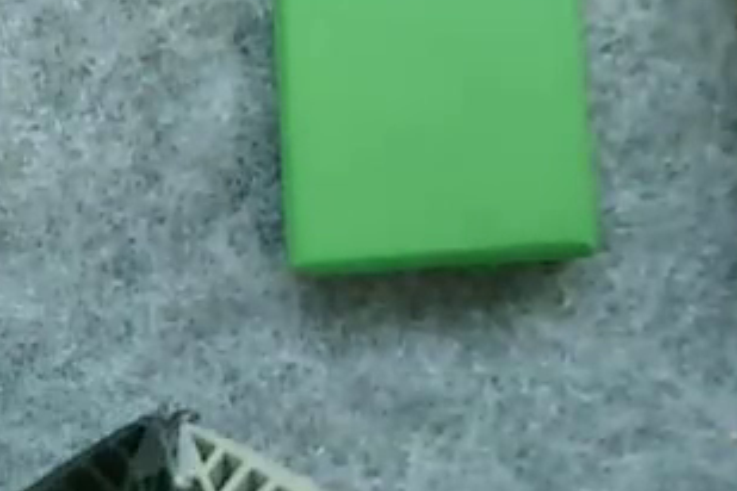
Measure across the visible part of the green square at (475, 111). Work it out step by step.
Real size ≈ 3.4 cm
Opposite edges: (280, 122), (587, 105)
Size in pixels = √((587 − 280)² + (122 − 105)²) = 307 px
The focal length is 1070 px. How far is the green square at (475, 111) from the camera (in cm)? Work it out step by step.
Depth = focal length × real size ÷ size in pixels = 1070 × 3.4 ÷ 307 = 11.9 cm
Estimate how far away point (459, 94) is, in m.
0.12
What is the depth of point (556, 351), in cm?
12.8
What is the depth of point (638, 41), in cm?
12.9
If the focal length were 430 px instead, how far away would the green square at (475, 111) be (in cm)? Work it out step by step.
Depth = focal length × real size ÷ size in pixels = 430 × 3.4 ÷ 307 = 4.8 cm
